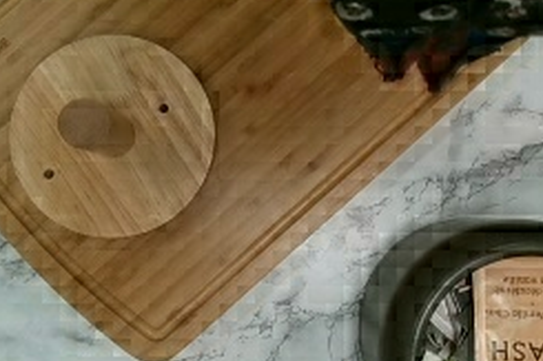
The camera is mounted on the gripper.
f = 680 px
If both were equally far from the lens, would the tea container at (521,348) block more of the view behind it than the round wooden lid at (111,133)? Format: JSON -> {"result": "no"}
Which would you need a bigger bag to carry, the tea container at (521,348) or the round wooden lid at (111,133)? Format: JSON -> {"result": "the round wooden lid"}
